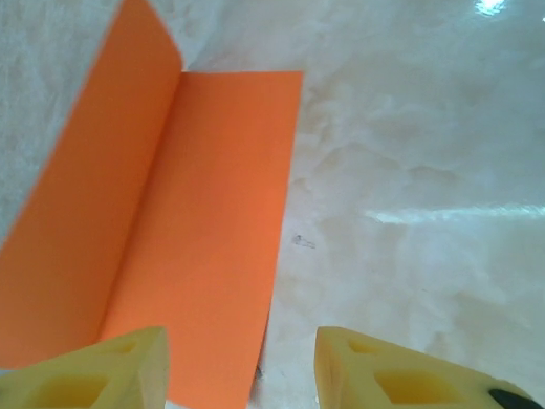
Is the orange paper near (148, 224) at a distance of less than 0.4 m from the tips of the gripper fingers?
yep

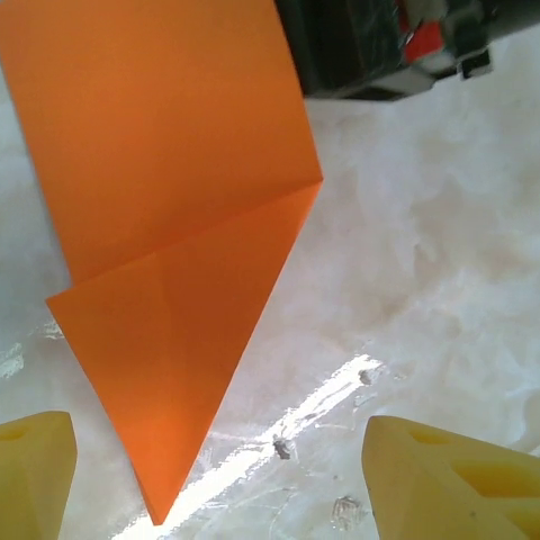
Is the orange paper near (119, 124) at a distance of less than 0.06 m from the tips of the gripper fingers?
nope

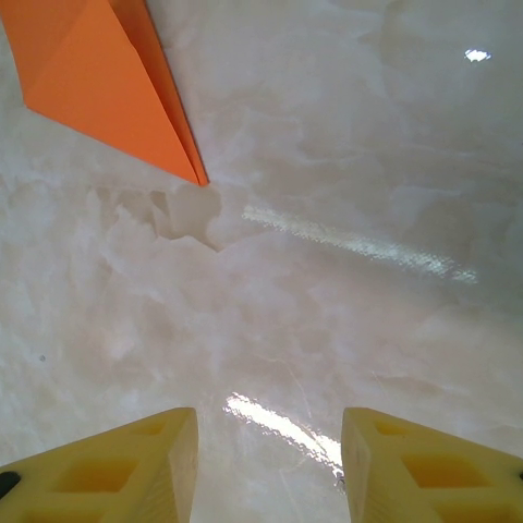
Is the orange paper near (95, 73) at a distance of less than 0.34 m from the tips of the gripper fingers?
yep

